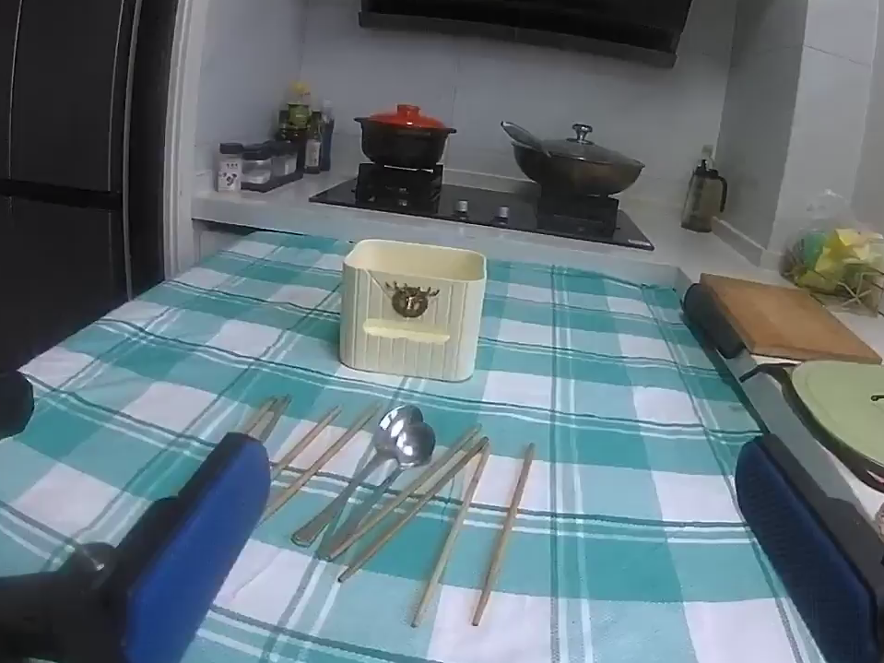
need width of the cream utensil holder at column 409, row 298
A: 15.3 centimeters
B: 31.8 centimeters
A
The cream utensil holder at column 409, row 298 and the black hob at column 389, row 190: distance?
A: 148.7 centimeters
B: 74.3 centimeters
B
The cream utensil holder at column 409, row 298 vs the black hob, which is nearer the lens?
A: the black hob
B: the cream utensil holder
B
